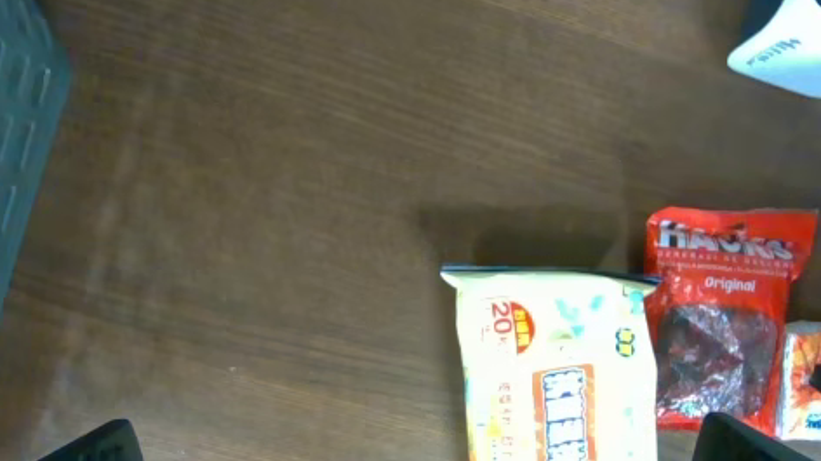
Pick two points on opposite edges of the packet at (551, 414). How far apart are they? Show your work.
Actual size ≈ 11.7 cm
Edge pixels: (466, 417), (652, 411)
Size in pixels = √((652 − 466)² + (417 − 411)²) = 186 px
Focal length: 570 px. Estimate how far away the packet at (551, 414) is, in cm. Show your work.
Distance from the camera = focal length × actual size / size in pixels = 570 × 11.7 / 186 = 35.9 cm
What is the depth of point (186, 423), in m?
0.366
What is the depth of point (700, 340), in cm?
35.6
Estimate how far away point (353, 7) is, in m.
0.368
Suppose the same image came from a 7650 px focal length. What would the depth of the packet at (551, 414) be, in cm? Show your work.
Distance from the camera = focal length × actual size / size in pixels = 7650 × 11.7 / 186 = 481.2 cm
